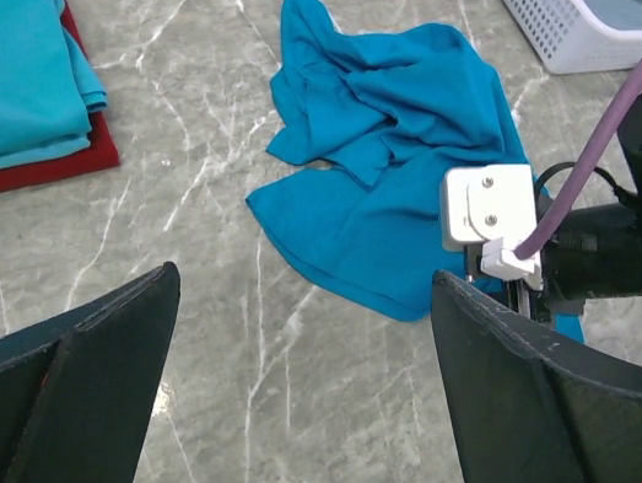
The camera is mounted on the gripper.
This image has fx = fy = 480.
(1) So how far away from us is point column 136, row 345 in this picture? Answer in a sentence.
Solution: Point column 136, row 345 has a depth from the camera of 0.118 m.
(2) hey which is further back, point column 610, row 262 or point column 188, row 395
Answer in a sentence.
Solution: For point column 610, row 262 versus point column 188, row 395, the deeper object is point column 188, row 395.
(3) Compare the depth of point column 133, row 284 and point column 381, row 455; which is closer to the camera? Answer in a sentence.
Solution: When point column 133, row 284 and point column 381, row 455 are compared by distance to the camera, the closer is point column 133, row 284.
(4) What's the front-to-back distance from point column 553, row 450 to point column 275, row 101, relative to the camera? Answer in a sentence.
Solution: The offset in depth of point column 275, row 101 relative to point column 553, row 450 is 0.410 m.
